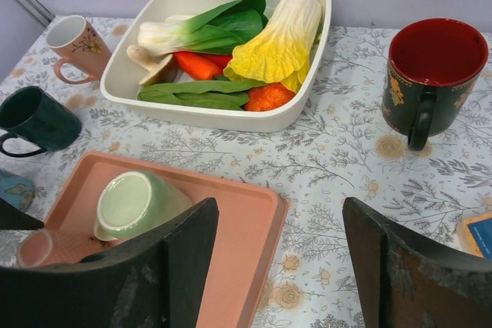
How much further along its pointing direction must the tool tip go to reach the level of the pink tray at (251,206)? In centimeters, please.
Roughly 13.5 centimeters ahead of the tips.
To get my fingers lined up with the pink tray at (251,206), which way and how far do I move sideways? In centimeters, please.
Around 4.0 centimeters to the left.
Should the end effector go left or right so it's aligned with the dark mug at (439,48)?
Looks like right.
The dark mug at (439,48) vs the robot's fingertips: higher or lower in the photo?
The dark mug at (439,48) is higher in the photo.
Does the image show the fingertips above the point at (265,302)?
Yes.
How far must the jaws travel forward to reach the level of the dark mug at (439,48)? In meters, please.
Approximately 0.275 meters.
